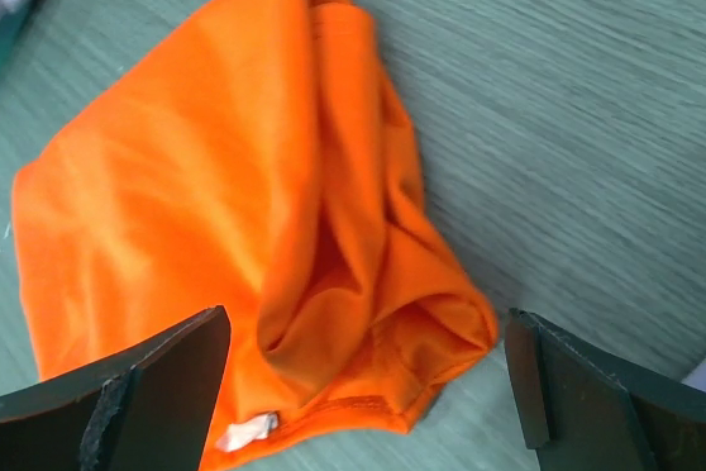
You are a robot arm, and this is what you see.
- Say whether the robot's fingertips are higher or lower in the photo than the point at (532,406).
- Higher.
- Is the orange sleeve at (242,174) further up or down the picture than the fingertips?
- Up.
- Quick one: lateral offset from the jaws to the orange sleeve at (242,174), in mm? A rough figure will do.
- 52 millimeters left.
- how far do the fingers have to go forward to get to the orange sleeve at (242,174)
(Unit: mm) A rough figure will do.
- Approximately 76 millimeters.
